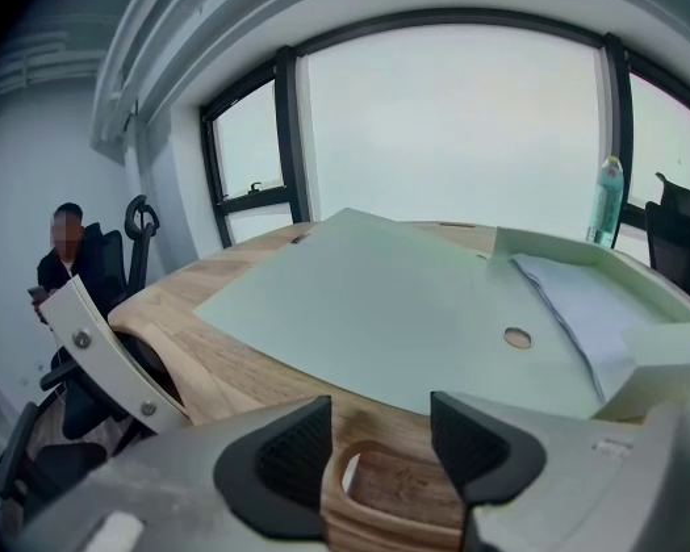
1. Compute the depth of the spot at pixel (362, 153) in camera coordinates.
roughly 96.2cm
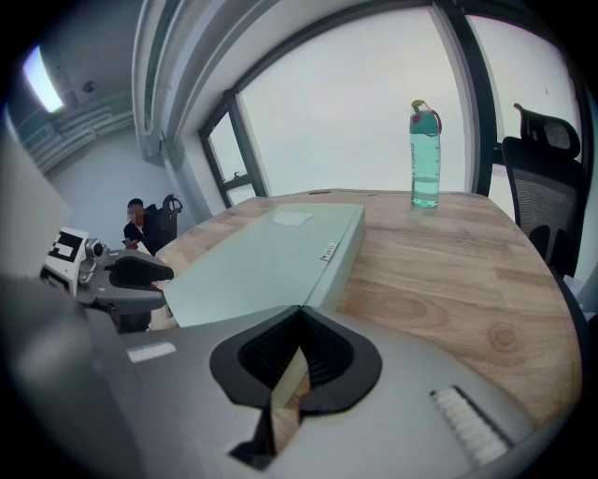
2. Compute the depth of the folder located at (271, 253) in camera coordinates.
roughly 18.6cm
